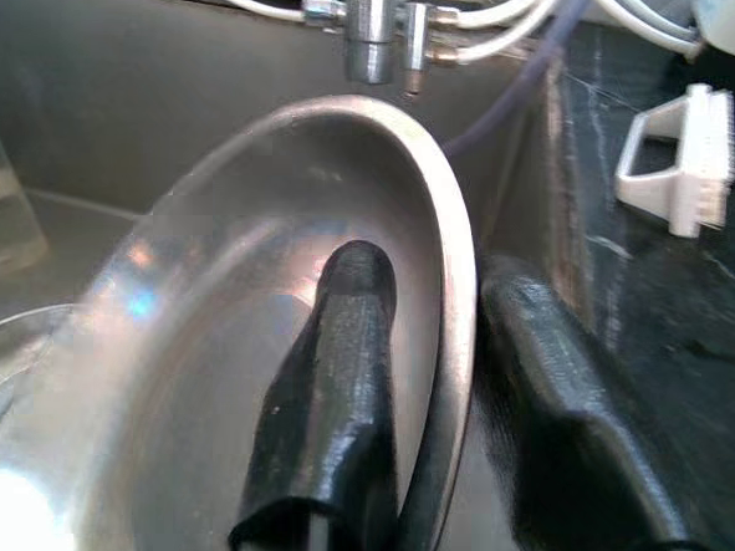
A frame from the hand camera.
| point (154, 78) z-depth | 400 mm |
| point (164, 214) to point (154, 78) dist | 253 mm |
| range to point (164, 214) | 204 mm |
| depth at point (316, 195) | 177 mm |
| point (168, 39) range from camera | 374 mm |
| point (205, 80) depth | 387 mm |
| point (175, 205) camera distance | 202 mm |
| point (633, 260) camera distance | 160 mm |
